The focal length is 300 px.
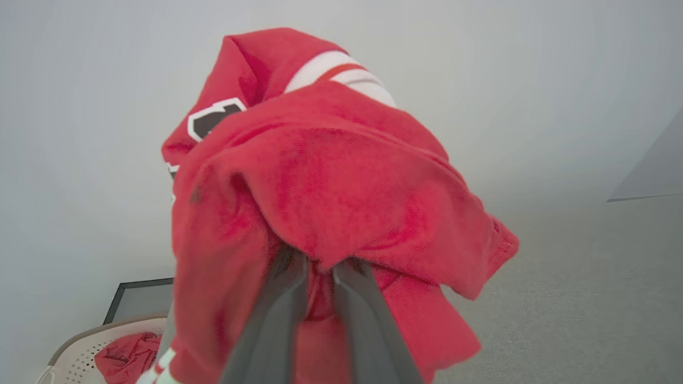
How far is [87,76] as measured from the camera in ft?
1.330

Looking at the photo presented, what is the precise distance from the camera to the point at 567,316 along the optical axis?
15.23 inches

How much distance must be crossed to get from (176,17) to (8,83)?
0.986 ft

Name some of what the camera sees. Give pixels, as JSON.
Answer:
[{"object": "garment", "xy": [331, 176]}, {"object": "pale perforated basket", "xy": [72, 360]}]

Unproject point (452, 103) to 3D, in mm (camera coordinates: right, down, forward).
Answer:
(182, -146, 501)

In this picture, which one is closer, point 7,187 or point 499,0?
point 499,0

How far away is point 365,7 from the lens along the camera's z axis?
0.374 meters

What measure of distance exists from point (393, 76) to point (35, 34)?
49.7 cm

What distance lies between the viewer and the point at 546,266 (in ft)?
1.428

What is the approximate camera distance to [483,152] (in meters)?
0.589

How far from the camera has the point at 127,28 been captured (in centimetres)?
36.3

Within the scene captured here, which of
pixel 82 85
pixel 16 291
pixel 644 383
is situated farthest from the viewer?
pixel 16 291

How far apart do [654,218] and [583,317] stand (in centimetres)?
26.9

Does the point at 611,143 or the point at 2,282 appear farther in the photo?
the point at 611,143

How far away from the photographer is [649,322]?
37.7cm

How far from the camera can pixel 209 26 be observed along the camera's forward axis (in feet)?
1.223

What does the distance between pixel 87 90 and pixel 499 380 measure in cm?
67.1

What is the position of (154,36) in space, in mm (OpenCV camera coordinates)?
(-249, -207, 375)
